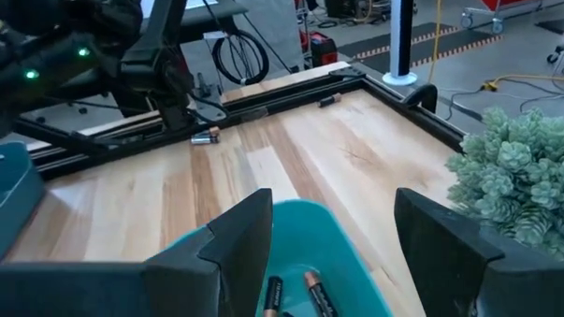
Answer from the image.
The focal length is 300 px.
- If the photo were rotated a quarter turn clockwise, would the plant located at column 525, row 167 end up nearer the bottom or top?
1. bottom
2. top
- 1
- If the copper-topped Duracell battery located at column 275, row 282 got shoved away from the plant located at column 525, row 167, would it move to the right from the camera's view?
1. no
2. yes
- 1
